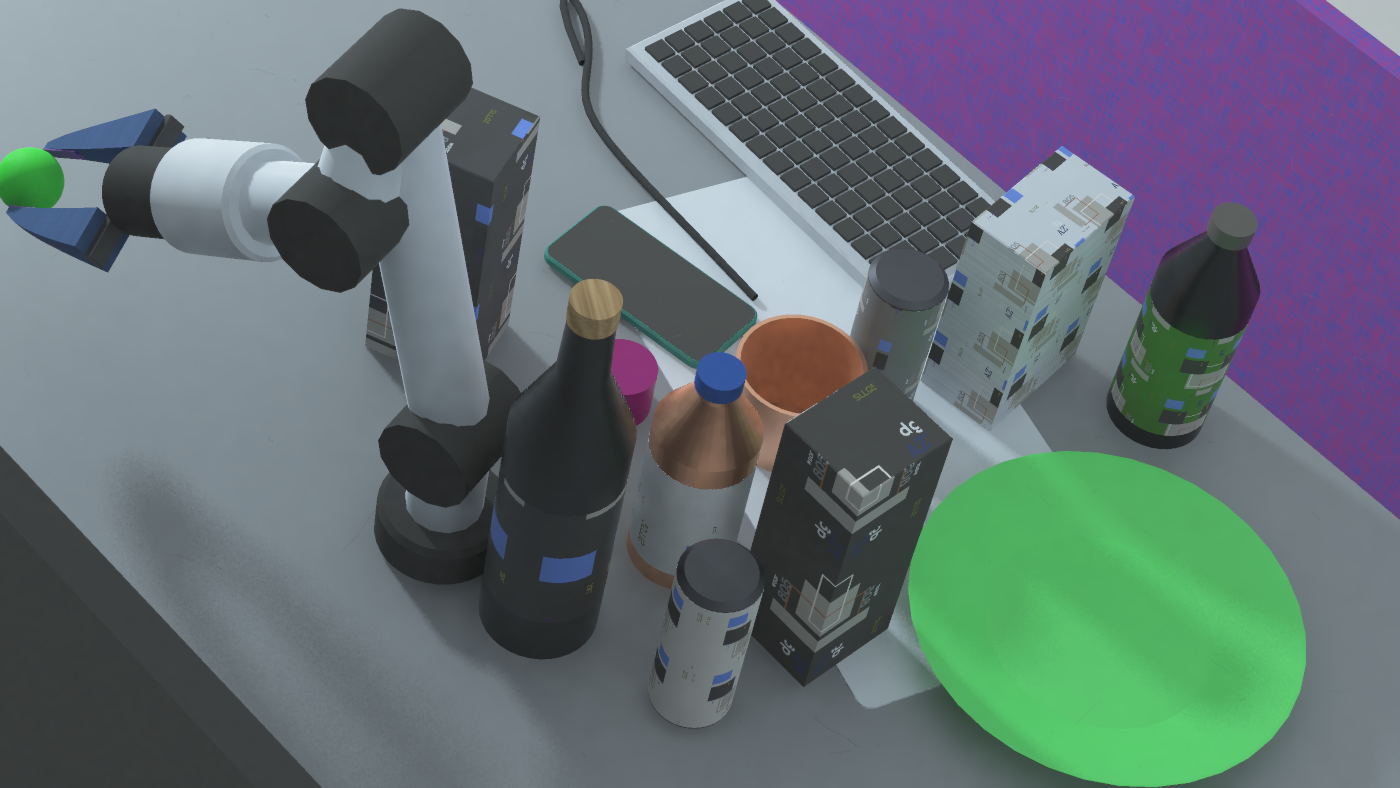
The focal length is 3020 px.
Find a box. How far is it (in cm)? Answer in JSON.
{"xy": [1025, 287], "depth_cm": 194.5}
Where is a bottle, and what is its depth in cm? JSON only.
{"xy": [1187, 333], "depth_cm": 197.5}
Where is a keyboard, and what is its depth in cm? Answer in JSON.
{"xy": [812, 134], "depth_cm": 218.0}
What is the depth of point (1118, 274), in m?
2.51
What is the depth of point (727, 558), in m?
1.78
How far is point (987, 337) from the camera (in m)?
2.00
